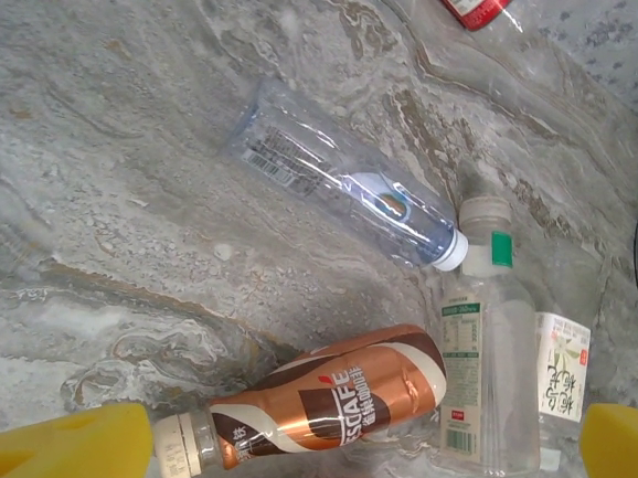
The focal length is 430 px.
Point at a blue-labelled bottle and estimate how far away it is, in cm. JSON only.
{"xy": [285, 137], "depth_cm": 23.4}
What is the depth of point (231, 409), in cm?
22.5
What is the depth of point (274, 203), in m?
0.284
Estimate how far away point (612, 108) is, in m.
0.556
